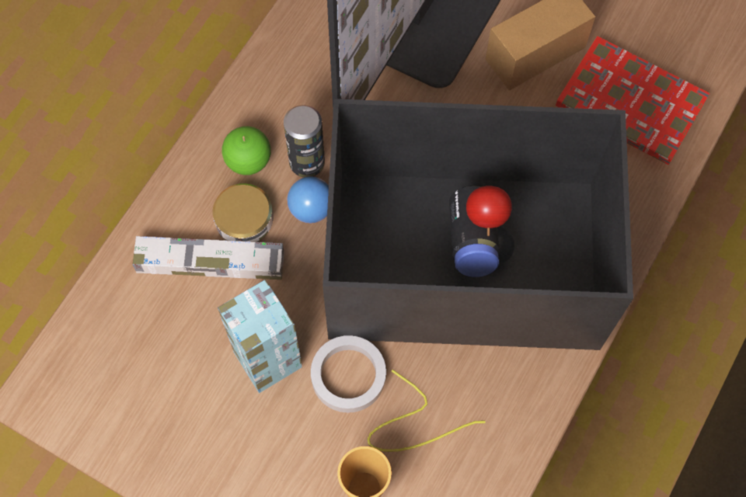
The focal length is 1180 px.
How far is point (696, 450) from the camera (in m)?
2.365
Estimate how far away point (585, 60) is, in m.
1.798
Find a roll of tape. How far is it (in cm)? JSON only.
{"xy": [337, 347], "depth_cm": 162.4}
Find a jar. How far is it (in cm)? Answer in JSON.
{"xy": [471, 238], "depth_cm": 157.6}
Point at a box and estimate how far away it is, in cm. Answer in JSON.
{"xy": [261, 335], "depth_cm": 144.7}
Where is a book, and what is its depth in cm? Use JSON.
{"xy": [637, 92], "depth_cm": 177.8}
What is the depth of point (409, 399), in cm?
162.1
